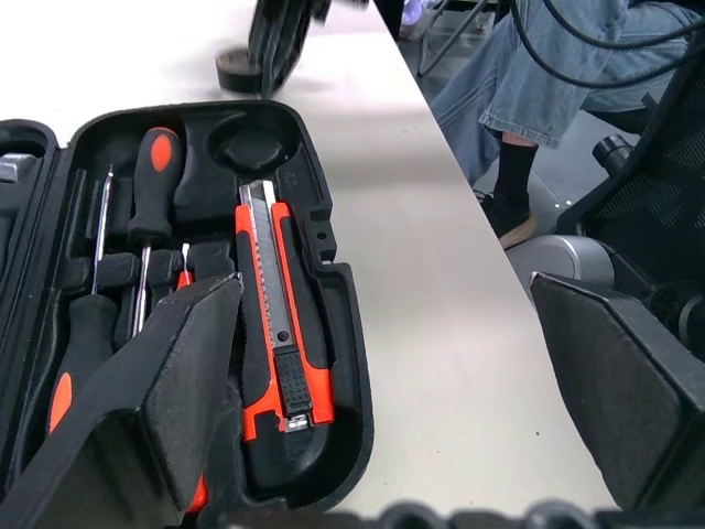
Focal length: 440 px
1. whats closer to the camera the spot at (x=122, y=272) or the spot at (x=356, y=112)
spot at (x=122, y=272)
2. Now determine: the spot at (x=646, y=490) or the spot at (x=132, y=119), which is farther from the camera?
spot at (x=132, y=119)
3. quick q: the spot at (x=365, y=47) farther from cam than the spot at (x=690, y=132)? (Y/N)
N
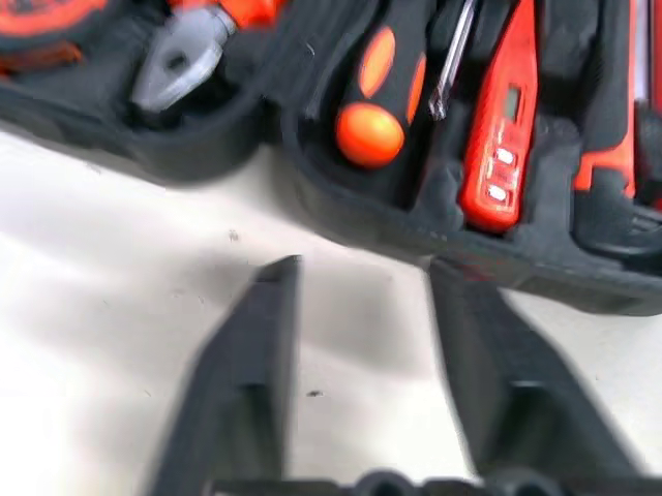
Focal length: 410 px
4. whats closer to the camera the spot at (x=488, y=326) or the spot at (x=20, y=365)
spot at (x=488, y=326)
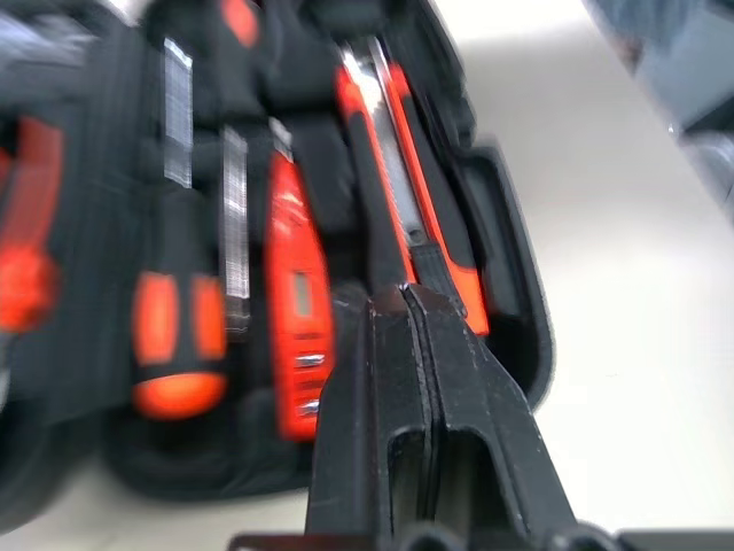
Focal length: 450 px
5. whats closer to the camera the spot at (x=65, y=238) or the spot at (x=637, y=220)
spot at (x=65, y=238)
